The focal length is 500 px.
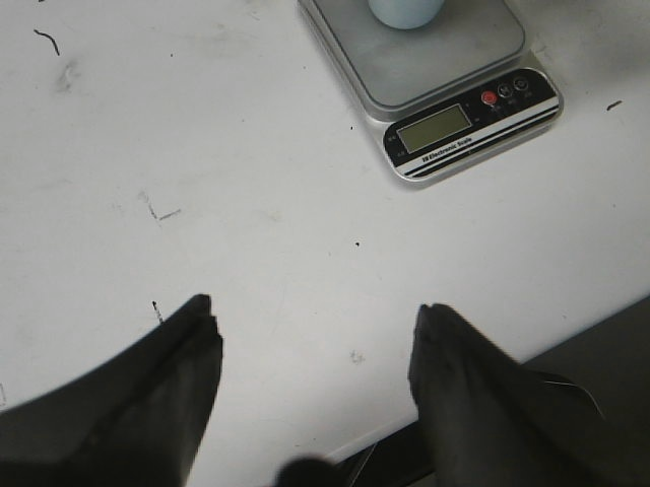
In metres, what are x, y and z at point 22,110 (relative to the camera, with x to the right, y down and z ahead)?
(-0.244, -0.089, 0.404)

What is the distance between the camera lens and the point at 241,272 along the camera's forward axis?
0.36 metres

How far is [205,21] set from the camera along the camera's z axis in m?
0.43

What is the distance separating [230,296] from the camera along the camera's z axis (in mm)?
357

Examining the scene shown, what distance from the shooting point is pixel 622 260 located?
0.36m

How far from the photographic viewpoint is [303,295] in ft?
1.17

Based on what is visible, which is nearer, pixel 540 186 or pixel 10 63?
pixel 540 186

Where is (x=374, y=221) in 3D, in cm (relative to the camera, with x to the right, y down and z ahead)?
(3.6, 0.1, 37.5)

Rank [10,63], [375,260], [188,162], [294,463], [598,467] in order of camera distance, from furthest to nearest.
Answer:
[10,63]
[188,162]
[375,260]
[294,463]
[598,467]

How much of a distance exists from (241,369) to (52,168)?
214 mm

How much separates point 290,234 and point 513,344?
0.17m

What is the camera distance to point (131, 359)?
3.39 inches

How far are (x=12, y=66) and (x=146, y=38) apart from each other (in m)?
0.11

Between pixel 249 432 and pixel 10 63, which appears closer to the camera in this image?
pixel 249 432

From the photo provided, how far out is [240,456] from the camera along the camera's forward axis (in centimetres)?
32.4

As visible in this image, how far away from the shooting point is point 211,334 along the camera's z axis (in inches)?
4.48

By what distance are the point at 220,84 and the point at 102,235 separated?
152mm

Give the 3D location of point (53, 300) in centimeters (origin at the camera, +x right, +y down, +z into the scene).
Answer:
(-19.3, 5.7, 35.6)

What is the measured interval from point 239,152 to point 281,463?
0.738 ft

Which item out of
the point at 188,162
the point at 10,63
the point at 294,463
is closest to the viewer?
the point at 294,463

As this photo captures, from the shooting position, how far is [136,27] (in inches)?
16.87

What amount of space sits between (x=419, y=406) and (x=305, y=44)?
364 millimetres
